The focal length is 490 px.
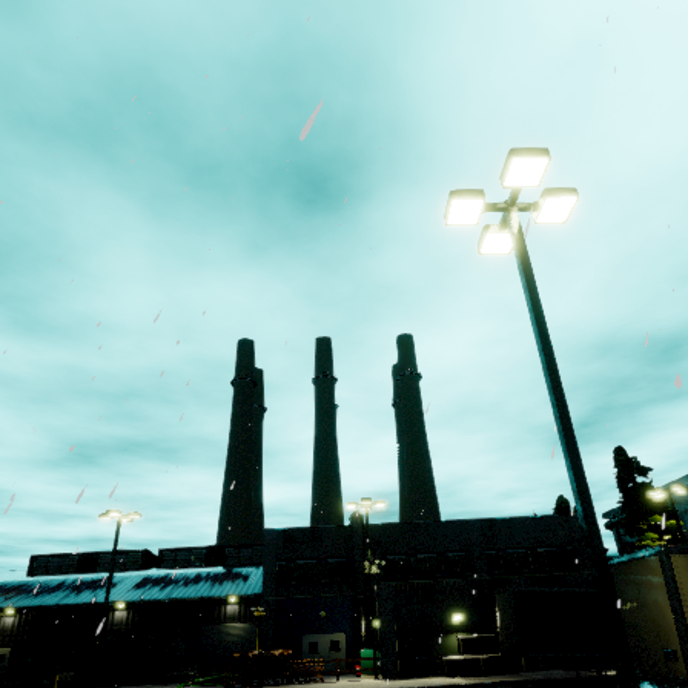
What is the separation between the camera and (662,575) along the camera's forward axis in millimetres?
10627

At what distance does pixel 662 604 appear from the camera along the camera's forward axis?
34.6 feet

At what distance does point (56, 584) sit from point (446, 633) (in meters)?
33.6

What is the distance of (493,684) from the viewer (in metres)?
21.4

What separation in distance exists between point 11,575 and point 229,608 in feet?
79.9

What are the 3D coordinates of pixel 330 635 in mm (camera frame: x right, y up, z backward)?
(-896, -21289, -33319)

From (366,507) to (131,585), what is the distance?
75.5 feet

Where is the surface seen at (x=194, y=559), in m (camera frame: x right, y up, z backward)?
(-14.30, -21.26, -45.73)

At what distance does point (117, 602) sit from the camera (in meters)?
35.7

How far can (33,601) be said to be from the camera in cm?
3670

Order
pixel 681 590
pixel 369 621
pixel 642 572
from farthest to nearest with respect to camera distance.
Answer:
pixel 369 621 > pixel 642 572 > pixel 681 590

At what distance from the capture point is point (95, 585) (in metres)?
39.7

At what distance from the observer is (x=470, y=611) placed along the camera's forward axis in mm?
27006

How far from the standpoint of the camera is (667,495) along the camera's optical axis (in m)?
30.6

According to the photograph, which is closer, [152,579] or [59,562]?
[152,579]

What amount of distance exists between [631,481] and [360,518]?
20.3m

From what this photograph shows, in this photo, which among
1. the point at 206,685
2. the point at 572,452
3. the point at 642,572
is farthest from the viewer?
the point at 206,685

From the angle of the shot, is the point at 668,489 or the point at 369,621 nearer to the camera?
the point at 668,489

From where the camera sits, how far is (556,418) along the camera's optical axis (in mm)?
7396

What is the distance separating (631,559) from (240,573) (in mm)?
36616

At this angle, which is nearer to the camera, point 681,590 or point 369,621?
point 681,590

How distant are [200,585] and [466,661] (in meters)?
22.9

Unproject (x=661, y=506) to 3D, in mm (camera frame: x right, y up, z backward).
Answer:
(22287, -11720, -32613)
